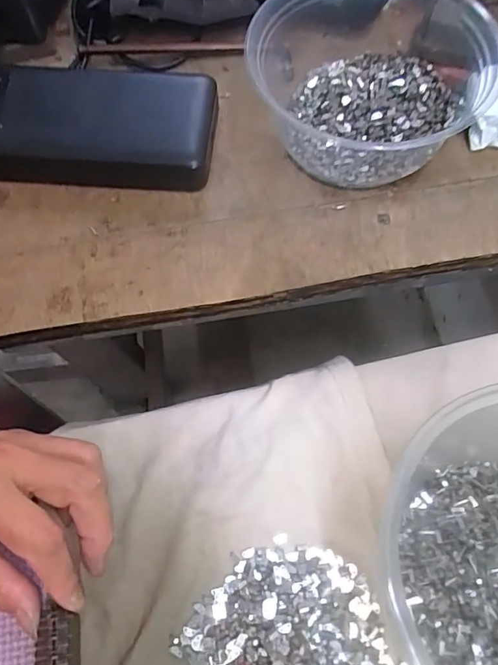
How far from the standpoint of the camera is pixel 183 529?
0.843 ft

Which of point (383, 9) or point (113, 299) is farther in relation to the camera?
point (383, 9)

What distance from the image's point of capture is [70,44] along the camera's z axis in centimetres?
38.9

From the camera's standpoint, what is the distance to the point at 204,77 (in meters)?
0.33

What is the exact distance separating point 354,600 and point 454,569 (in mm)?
49

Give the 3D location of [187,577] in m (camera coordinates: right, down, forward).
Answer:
(-0.030, 0.120, 0.248)

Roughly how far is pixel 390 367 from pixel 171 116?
0.20 meters

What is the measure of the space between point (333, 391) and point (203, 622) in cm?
13.8

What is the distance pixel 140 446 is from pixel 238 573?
0.284 ft

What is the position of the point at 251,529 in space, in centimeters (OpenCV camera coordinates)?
(0.1, 10.0, 25.8)

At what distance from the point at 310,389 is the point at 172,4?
0.27 m

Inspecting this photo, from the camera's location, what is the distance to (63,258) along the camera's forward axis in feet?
1.00

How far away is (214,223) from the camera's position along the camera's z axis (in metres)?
0.31

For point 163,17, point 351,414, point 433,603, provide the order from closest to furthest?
point 433,603 < point 351,414 < point 163,17

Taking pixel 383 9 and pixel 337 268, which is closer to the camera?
pixel 337 268

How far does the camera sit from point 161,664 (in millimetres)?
233

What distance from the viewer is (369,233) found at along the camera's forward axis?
0.30m

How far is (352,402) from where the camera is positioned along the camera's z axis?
0.955ft

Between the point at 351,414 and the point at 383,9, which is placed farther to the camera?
the point at 383,9

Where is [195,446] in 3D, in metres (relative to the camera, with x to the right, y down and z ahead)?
(-0.030, 0.063, 0.280)

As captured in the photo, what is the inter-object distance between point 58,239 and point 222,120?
0.13m

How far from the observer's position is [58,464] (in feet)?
0.79

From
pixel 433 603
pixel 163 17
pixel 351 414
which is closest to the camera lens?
pixel 433 603
